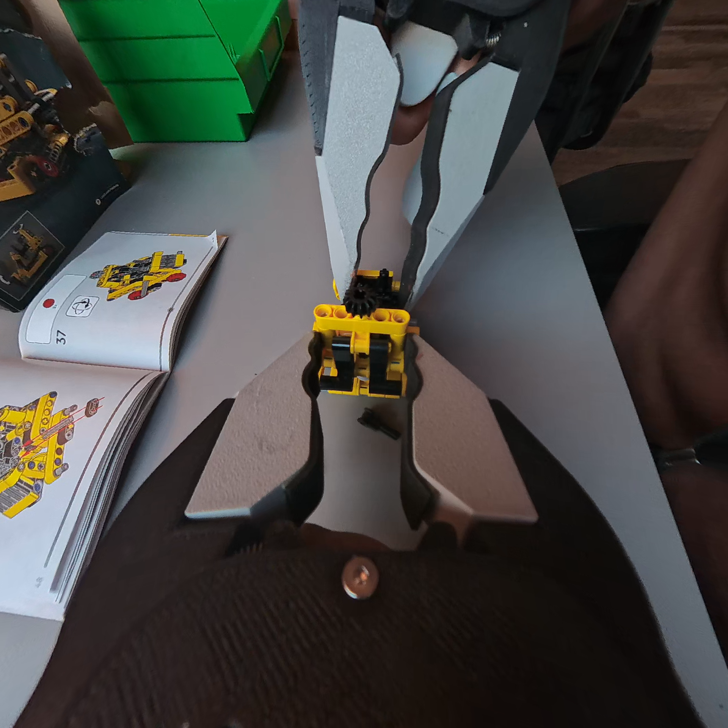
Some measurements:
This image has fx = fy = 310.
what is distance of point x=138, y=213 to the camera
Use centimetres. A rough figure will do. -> Roughly 26 cm.
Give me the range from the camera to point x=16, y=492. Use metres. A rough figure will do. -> Roughly 0.14 m.
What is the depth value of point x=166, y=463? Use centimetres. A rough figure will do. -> Roughly 7 cm.
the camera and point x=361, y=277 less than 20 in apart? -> Yes.
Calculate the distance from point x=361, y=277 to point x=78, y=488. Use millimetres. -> Roughly 172 mm.
